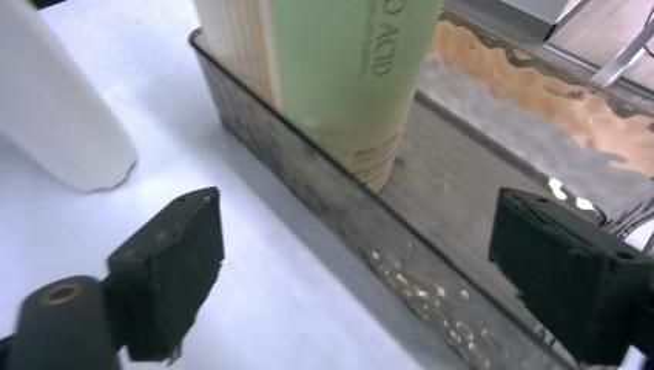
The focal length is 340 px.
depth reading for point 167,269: 2.6 inches.
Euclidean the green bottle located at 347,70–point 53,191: 9.1 inches.
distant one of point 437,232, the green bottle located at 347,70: Point 437,232.
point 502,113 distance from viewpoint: 9.7 inches.
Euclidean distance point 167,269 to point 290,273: 5.7 inches.
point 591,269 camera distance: 2.5 inches.
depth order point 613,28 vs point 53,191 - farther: Point 613,28.
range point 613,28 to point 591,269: 75.6 inches.
